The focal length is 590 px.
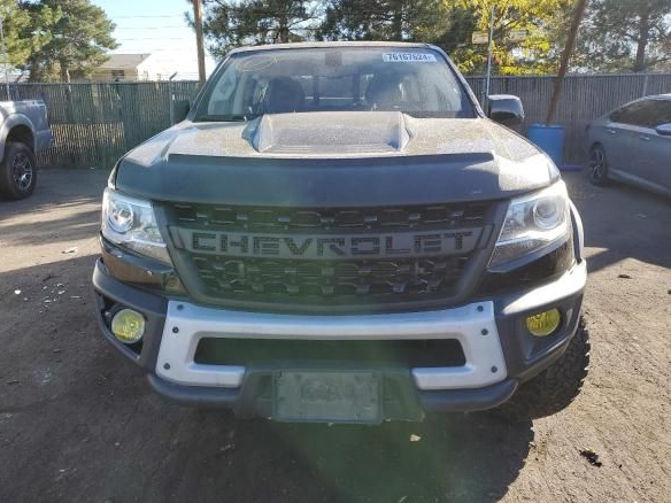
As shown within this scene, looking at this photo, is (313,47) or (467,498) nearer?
(467,498)

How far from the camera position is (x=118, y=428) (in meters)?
2.95

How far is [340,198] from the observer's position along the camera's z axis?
2.06 m

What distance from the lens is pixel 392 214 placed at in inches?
82.2

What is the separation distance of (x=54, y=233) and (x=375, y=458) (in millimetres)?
5579

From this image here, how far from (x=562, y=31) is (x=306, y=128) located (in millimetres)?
23012

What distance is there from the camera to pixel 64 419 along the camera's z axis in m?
3.03

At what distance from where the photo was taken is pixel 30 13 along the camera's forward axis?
80.7 ft

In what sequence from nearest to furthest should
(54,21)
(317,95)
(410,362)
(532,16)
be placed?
(410,362) < (317,95) < (532,16) < (54,21)

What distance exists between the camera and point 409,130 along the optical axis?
8.94ft

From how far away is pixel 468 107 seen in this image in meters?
3.43

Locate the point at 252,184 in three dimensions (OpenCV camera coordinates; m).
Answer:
(-0.30, -0.24, 2.11)

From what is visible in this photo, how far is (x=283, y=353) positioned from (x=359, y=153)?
0.82 metres

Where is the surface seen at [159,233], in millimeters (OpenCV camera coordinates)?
(-674, -68, 2233)

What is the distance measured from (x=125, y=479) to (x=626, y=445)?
229 cm

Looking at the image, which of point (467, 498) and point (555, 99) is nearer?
point (467, 498)

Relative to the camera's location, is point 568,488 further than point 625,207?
No

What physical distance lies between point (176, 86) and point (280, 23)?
4333 millimetres

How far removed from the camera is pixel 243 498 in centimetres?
244

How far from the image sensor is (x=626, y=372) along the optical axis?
3.44 m

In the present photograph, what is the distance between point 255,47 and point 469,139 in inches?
87.1

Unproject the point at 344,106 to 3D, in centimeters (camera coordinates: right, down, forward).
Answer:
(5, -86, 346)

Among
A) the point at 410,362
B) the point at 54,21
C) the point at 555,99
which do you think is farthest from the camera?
the point at 54,21
